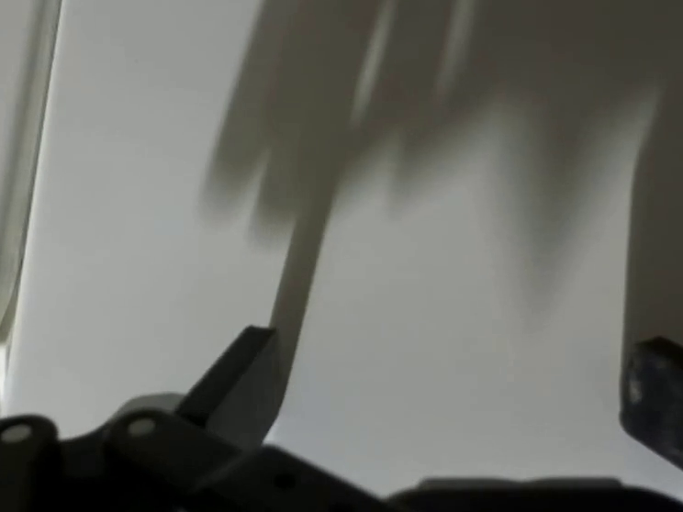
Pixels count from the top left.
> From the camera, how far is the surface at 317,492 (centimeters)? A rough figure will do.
Its depth is about 9 centimeters.
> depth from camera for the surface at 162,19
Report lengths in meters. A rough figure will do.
The camera is 0.23 meters from the surface at 162,19.
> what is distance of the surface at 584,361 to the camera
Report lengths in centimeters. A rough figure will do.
It's 17 centimeters away.
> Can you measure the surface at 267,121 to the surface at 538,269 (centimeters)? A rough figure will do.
I'd say 9 centimeters.
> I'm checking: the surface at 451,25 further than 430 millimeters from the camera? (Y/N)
N
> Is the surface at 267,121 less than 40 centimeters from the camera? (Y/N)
Y
